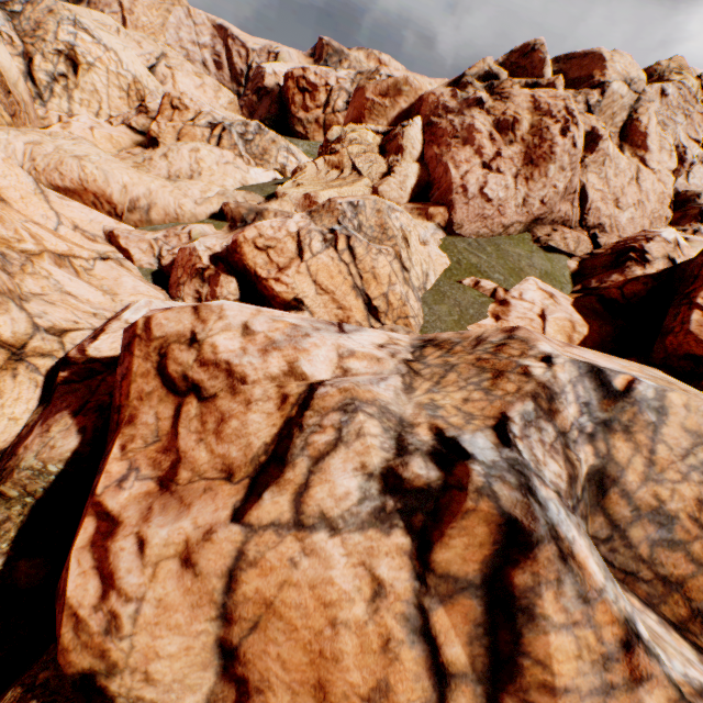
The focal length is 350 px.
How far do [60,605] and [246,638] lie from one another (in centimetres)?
229

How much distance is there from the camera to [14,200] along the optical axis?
10258mm

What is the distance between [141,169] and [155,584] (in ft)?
53.0

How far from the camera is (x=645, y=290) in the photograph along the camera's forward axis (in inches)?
472

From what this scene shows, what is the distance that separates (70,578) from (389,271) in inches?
371

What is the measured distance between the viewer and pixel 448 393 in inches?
189

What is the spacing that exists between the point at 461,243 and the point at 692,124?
60.2 feet

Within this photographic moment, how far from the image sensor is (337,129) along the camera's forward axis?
16.6 meters

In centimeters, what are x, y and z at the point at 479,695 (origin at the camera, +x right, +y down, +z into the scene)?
(119, 319, 326)

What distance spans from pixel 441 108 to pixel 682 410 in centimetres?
1694

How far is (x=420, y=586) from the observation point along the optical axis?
354 cm

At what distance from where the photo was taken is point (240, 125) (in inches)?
1210

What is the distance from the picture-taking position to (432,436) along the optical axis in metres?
4.20

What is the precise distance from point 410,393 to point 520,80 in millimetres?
18842

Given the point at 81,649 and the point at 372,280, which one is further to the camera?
the point at 372,280

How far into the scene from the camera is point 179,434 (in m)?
4.97

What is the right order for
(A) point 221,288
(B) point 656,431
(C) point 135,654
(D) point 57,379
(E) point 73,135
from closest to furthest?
(C) point 135,654
(B) point 656,431
(D) point 57,379
(A) point 221,288
(E) point 73,135

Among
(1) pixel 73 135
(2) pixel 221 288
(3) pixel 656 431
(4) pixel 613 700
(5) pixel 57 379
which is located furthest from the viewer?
(1) pixel 73 135

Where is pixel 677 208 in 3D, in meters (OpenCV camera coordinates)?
(19.18, -8.44, 20.70)

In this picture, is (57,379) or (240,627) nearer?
(240,627)

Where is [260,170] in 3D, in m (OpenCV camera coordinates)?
(-4.68, -9.33, 18.14)

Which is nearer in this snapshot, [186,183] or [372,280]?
[372,280]

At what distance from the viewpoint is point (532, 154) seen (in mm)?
13914
